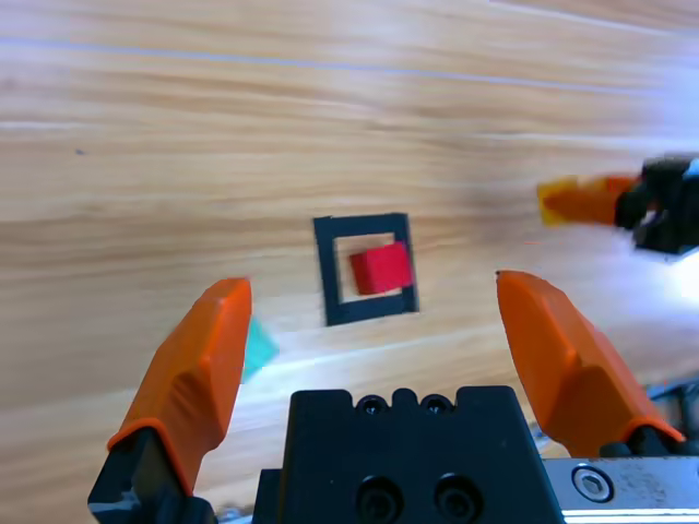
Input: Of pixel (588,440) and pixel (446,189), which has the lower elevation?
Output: pixel (446,189)
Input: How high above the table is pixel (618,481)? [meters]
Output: 0.33 meters
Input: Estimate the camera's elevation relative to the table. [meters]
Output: 0.39 meters
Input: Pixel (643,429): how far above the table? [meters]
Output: 0.32 meters
